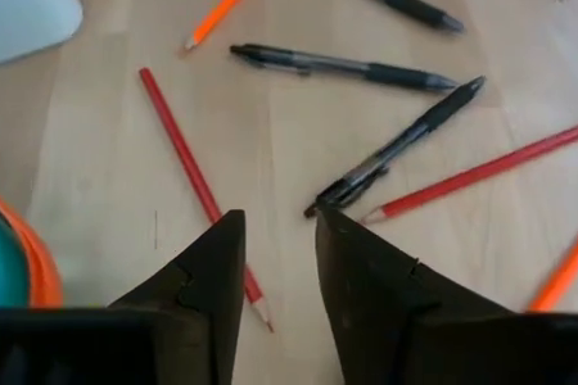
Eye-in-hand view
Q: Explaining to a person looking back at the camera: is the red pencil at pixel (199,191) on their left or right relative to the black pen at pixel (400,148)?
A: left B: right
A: B
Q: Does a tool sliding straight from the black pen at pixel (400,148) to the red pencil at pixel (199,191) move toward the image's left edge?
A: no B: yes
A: B
